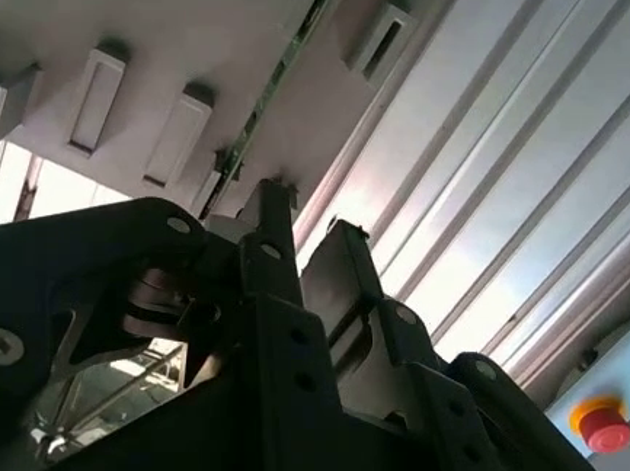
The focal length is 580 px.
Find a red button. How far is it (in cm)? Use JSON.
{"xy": [605, 429], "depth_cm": 35.7}
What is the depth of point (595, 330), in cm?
38.8
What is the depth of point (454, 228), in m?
0.350
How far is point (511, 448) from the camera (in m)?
0.107
